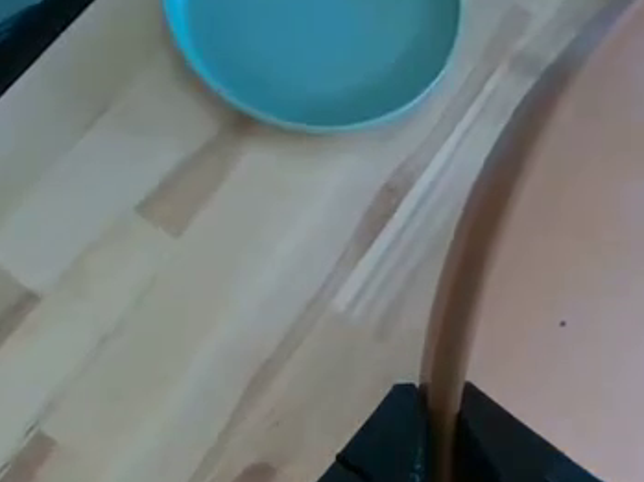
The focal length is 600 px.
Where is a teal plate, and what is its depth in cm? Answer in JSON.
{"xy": [318, 48], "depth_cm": 38.2}
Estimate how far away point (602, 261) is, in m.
0.134
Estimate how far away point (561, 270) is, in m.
0.129
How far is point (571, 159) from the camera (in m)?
0.124
